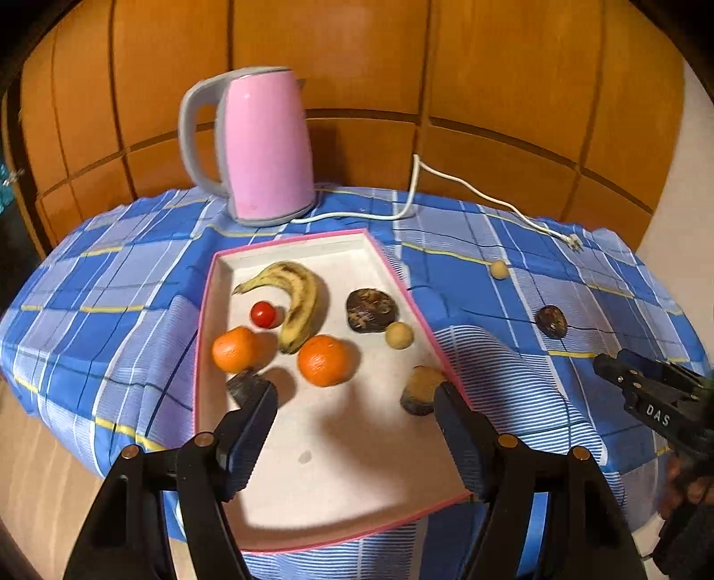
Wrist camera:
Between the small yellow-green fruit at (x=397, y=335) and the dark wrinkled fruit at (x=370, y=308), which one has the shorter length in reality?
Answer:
the small yellow-green fruit
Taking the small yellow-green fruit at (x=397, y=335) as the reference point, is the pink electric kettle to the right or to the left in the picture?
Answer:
left
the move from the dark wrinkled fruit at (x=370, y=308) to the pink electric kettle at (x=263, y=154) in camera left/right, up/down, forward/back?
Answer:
left: 13.6 cm, then up: 21.0 cm, then forward: 7.3 cm
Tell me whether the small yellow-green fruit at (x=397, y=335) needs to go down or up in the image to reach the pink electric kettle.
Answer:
up
